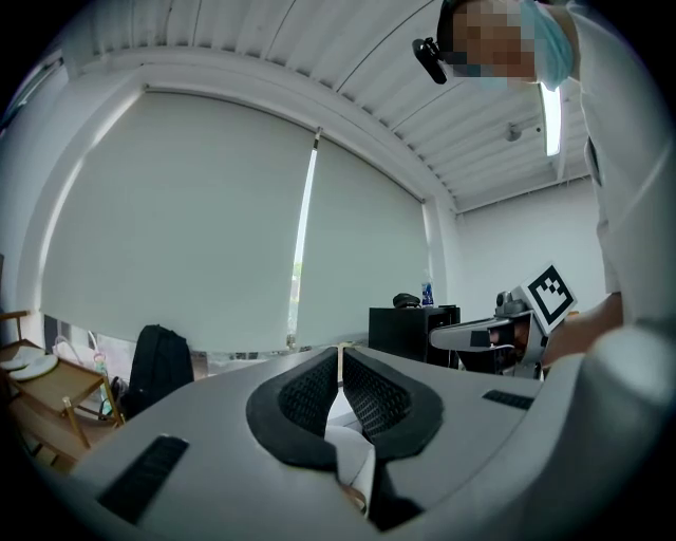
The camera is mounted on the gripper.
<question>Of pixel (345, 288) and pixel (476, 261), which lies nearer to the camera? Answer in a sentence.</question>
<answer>Pixel (345, 288) is closer to the camera.</answer>
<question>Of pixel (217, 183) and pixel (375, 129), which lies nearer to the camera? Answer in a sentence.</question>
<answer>Pixel (217, 183) is closer to the camera.</answer>
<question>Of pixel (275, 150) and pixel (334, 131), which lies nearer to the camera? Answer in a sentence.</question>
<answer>Pixel (275, 150) is closer to the camera.</answer>
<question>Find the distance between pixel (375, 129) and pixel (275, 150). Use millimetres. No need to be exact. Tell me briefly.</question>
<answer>Roughly 1166 millimeters in a straight line.</answer>
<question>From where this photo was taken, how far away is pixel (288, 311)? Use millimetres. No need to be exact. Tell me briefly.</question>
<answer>924 millimeters from the camera.</answer>
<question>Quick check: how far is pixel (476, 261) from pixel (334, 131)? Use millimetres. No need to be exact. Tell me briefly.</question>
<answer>roughly 3078 millimeters</answer>
